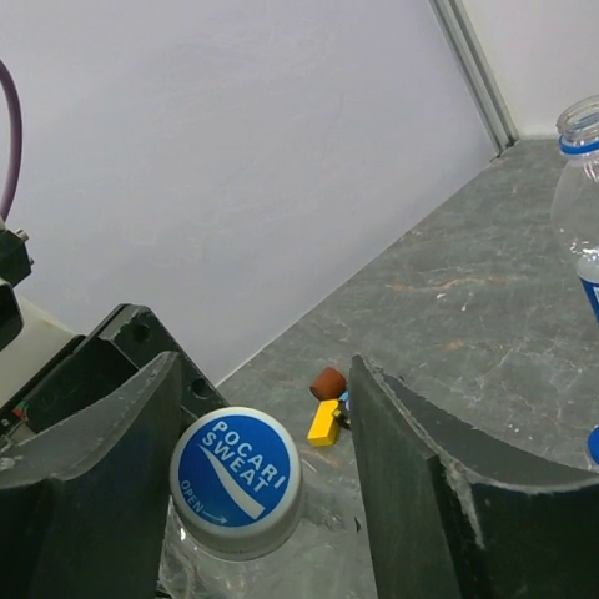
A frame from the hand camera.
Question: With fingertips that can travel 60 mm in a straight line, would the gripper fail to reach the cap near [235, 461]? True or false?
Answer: False

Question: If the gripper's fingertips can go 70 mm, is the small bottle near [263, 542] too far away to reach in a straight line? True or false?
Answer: False

